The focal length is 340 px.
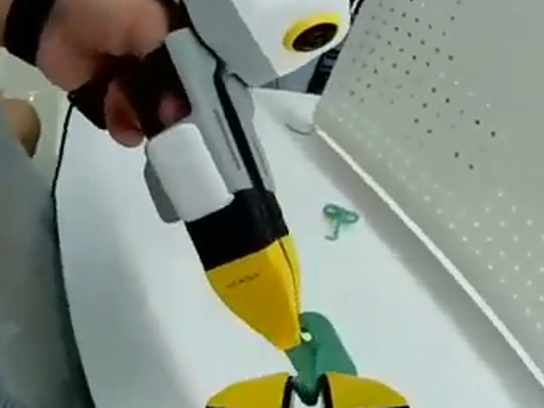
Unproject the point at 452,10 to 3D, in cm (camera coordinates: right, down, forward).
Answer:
(23.0, -26.2, 34.6)

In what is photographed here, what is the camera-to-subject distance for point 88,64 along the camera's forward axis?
5.46 inches

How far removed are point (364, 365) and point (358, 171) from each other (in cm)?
33.5

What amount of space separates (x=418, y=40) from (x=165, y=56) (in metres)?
0.415

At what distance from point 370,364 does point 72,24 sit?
31.9 cm

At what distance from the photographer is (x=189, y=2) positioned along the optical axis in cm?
10.8

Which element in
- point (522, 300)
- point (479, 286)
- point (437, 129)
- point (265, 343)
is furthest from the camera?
point (437, 129)

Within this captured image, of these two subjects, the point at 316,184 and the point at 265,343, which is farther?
the point at 316,184

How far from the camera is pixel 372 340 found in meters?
0.282

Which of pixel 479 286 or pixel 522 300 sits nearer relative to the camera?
pixel 522 300

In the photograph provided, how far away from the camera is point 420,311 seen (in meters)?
0.327

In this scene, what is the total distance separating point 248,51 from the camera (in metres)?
0.130

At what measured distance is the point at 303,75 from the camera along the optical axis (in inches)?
88.93

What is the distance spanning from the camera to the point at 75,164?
1.107 feet

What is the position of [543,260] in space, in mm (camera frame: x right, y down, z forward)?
(309, 63, 291)

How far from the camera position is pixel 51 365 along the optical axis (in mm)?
177

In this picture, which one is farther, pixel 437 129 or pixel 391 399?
pixel 437 129

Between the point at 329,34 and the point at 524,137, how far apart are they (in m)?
0.308

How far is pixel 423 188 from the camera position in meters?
0.428

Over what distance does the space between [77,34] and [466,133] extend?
411 millimetres

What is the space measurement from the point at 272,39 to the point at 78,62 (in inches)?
3.78

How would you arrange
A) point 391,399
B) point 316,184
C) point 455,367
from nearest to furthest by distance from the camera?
point 391,399, point 455,367, point 316,184

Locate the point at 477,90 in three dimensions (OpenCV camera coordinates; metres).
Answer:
(0.249, -0.145, 0.342)
